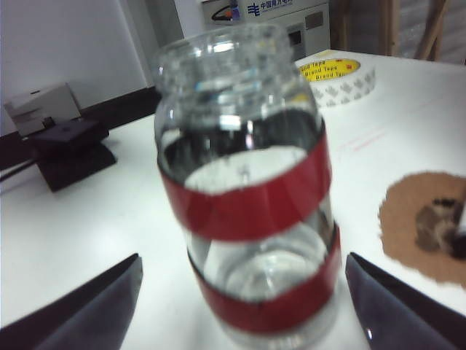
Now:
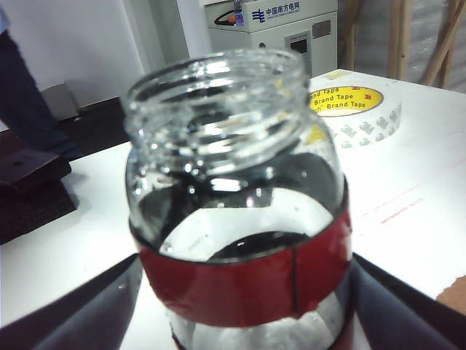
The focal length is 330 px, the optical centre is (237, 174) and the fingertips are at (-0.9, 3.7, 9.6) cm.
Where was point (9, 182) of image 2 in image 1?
[66, 139]
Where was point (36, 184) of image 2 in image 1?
[84, 143]
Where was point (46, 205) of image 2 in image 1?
[94, 159]
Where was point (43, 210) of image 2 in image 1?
[91, 163]
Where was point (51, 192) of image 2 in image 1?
[96, 150]
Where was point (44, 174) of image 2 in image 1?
[90, 135]
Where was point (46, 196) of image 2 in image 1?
[93, 153]
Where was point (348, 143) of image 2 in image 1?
[332, 101]
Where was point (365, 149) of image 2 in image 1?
[346, 105]
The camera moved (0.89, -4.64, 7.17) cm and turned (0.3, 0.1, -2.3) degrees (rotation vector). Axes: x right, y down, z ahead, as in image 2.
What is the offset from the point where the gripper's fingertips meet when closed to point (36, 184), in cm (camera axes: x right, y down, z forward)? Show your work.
In image 1: (84, 143)
Lens distortion: small
Without the rotation = (84, 143) rotated by (-0.3, -0.1, 2.3) degrees = (85, 139)
Shift in x = 85 - 36 = 49 px
Pixels from centre = 85 - 237 = -152 px
Depth = (focal length × move right - pixels from centre × move ahead) / shift = (330 × 0.89 - (-152) × 7.17) / 49 = (293.7 - (-1089.84)) / 49 = 1383.54 / 49 = 28.2 cm
Right of the camera ≈ -17.0 cm
Down from the camera ≈ 0.9 cm
From the fingertips = (right, down, depth) - fingertips = (-17.0, 0.9, 28.2) - (-0.9, 3.7, 9.6) = (-16.1, -2.8, 18.6) cm
Would the fingertips close on that exact spot? no
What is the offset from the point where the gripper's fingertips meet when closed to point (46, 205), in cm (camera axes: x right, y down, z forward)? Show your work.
In image 1: (94, 159)
Lens distortion: small
Without the rotation = (94, 159) rotated by (-0.3, -0.1, 2.3) degrees = (94, 155)
Shift in y = 155 - 205 = -50 px
Pixels from centre = 155 - 174 = -19 px
Depth = (focal length × move down - pixels from centre × move ahead) / shift = (330 × (-4.64) - (-19) × 7.17) / (-50) = (-1531.2 - (-136.23)) / (-50) = -1394.97 / (-50) = 27.9 cm
Right of the camera ≈ -16.0 cm
Down from the camera ≈ 2.6 cm
From the fingertips = (right, down, depth) - fingertips = (-16.0, 2.6, 27.9) - (-0.9, 3.7, 9.6) = (-15.1, -1.1, 18.3) cm
Would the fingertips close on that exact spot? no
